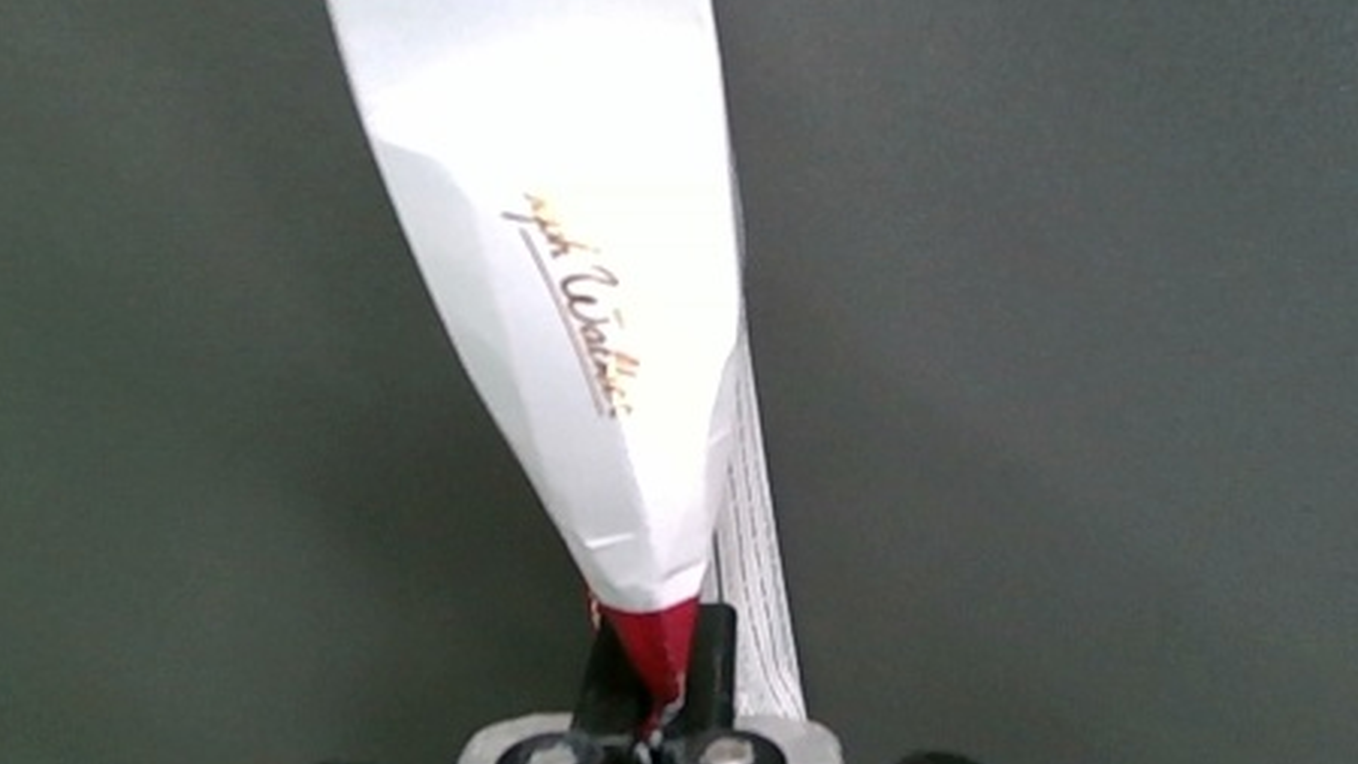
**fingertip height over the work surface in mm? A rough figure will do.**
57

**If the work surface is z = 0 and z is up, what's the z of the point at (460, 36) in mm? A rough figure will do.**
76

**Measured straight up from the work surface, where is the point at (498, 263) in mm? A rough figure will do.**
80

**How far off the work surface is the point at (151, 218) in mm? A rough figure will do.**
0

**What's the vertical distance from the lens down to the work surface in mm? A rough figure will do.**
202

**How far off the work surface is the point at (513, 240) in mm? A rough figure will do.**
80

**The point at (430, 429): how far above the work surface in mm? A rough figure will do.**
0

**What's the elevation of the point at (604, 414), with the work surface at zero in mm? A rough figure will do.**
81

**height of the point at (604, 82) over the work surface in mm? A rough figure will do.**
75

